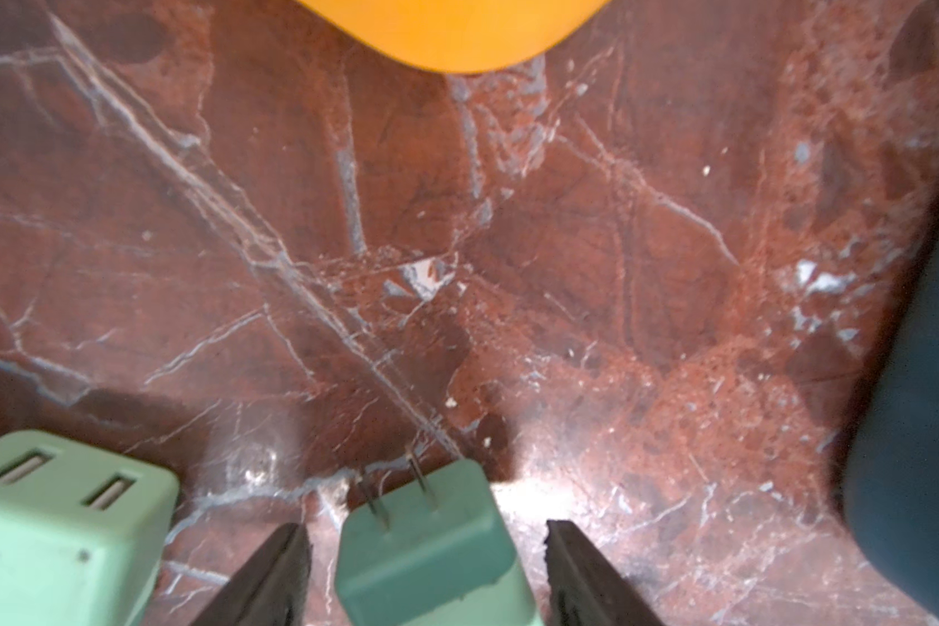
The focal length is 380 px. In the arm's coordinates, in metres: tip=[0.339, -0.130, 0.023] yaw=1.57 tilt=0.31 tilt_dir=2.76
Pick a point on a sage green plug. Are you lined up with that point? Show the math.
Sage green plug: pixel (431, 553)
Going straight down, the gripper lands at: (425, 540)
Error right in the image ≈ 0.000 m
Error up in the image ≈ 0.006 m (as if seen from straight overhead; perspective puts the point's pixel below the landing spot)
Image right, in the arm's axes = (cos(yaw), sin(yaw)) = (cos(1.57), sin(1.57)) = (0.001, 1.000)
Image up, in the arm's axes = (-sin(yaw), cos(yaw)) = (-1.000, 0.001)
Move = error right × image right + error up × image up = 0.000 × (0.001, 1.000) + 0.006 × (-1.000, 0.001) = (-0.006, 0.000) m
New position = tip + move = (0.339, -0.130) + (-0.006, 0.000) = (0.333, -0.130) m
Length of the move = √((-0.006)² + 0.000²) = 0.006 m
Lined up (within 0.02 m)? 0.006 < 0.02, so yes
